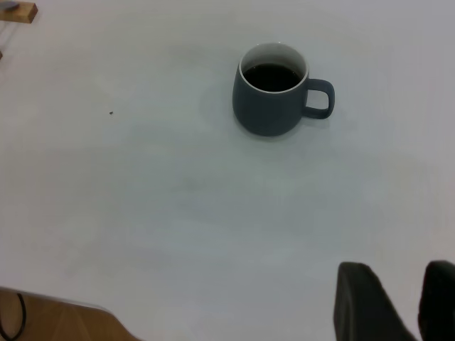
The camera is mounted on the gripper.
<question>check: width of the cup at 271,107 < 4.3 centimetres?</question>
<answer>no</answer>
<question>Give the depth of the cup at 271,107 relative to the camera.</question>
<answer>roughly 0.513 metres</answer>
